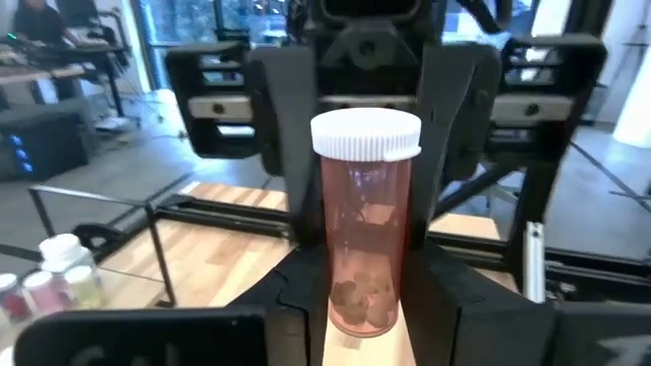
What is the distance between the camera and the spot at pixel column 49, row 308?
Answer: 42.6 centimetres.
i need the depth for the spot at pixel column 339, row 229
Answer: 8.4 centimetres.
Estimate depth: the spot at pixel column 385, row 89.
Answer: 15.0 centimetres.
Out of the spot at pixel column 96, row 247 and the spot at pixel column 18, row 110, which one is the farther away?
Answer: The spot at pixel column 18, row 110.
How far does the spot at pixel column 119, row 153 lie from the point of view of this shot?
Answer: 337.3 centimetres.
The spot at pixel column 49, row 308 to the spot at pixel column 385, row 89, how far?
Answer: 52.0 centimetres.
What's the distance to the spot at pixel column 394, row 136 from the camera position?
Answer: 7.2 centimetres.
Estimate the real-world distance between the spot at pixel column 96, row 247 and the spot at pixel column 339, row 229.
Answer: 69.6 centimetres.
